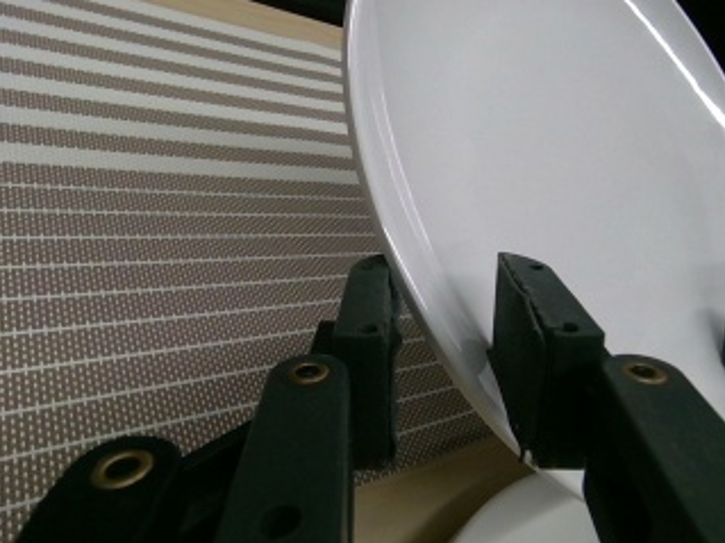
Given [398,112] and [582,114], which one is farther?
[582,114]

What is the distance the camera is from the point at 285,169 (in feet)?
0.859

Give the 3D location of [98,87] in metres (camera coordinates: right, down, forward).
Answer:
(-0.122, -0.086, 0.240)

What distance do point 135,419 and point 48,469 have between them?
0.078ft

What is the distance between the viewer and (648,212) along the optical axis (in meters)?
0.165

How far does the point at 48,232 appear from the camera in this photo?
184mm

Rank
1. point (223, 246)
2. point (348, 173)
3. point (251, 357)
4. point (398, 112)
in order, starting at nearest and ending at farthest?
1. point (398, 112)
2. point (251, 357)
3. point (223, 246)
4. point (348, 173)

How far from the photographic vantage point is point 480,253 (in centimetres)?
11.6

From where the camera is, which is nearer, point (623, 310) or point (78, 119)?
point (623, 310)

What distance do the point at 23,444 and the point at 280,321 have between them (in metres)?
0.088

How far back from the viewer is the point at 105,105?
9.24 inches

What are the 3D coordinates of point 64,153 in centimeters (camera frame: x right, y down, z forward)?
(-11.9, -4.7, 20.8)

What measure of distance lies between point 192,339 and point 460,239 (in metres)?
0.112

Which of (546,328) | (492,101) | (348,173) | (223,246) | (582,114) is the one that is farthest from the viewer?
(348,173)

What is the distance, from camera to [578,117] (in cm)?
16.2

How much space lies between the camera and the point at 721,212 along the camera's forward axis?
0.179m

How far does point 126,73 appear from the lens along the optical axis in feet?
0.836

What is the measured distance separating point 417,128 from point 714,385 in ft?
0.433

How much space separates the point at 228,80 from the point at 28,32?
0.299 feet

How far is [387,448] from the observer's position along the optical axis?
77mm

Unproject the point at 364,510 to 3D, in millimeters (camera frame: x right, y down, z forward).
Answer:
(1, 81, 167)

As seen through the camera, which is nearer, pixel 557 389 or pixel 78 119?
pixel 557 389
